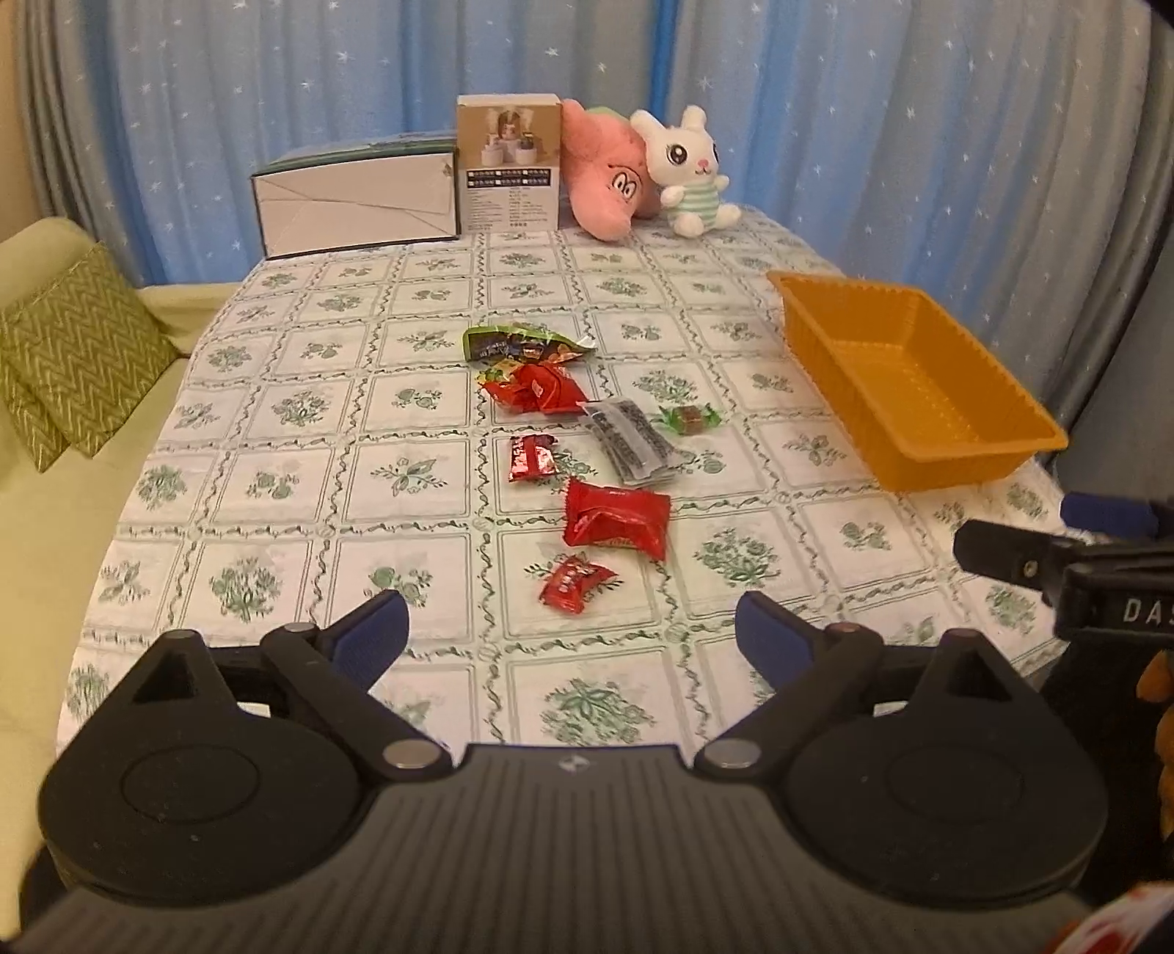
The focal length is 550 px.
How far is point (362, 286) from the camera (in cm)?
56.1
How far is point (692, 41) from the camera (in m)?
0.68
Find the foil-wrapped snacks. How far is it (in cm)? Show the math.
Location: (615, 516)
Endpoints: (565, 511), (667, 529)
Apparent span = √((667 − 565)² + (529 − 511)²) = 104 px
True span ≈ 6.1 cm
Depth = focal length × true span / apparent span = 550 × 6.1 / 104 = 32.3 cm
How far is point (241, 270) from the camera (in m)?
1.08
